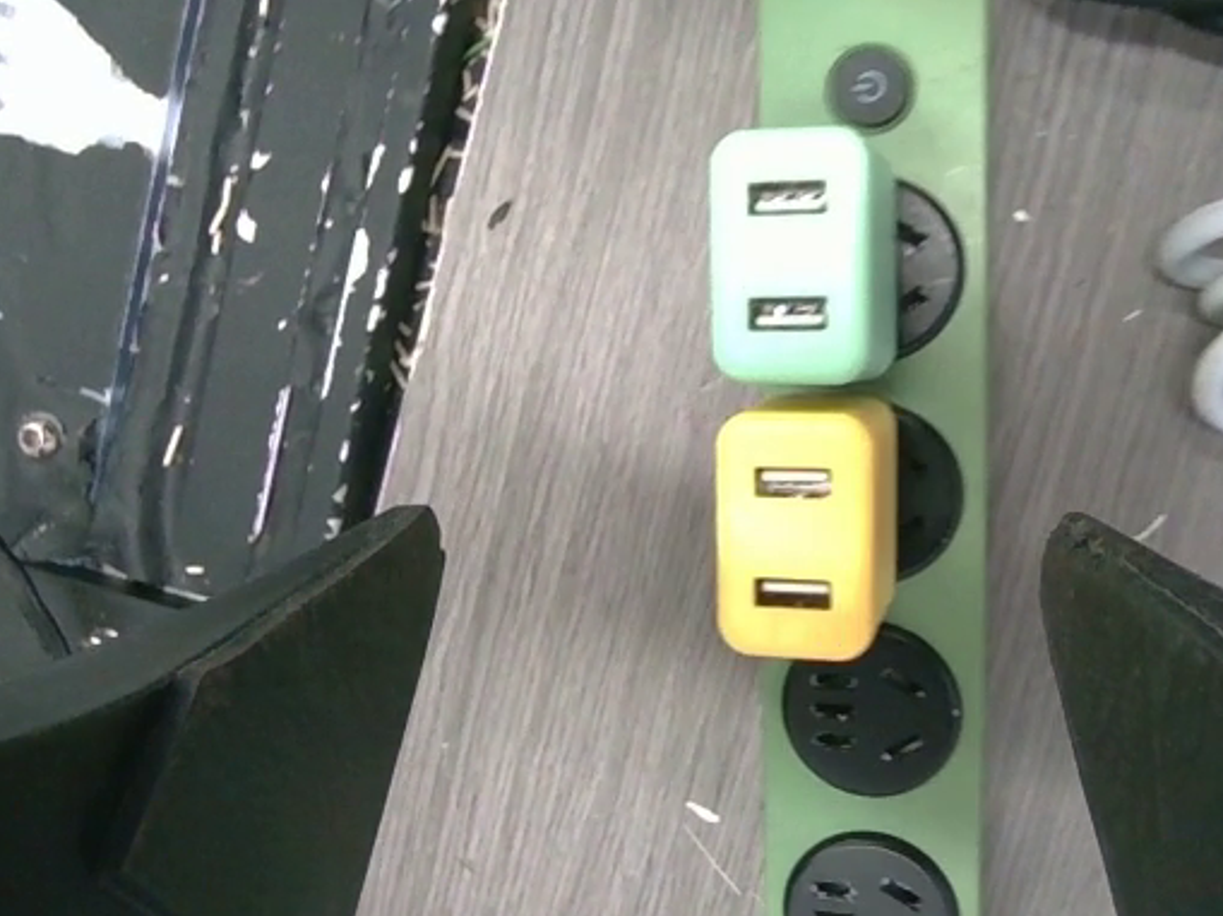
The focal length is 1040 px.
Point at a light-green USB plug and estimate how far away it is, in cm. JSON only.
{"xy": [803, 191], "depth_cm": 16.2}
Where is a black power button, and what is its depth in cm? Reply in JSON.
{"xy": [866, 78], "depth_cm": 20.2}
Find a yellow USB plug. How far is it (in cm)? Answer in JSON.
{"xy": [803, 450], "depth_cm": 16.4}
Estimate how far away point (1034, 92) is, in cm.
23.0
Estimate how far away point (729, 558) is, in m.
0.168
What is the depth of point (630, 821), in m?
0.252
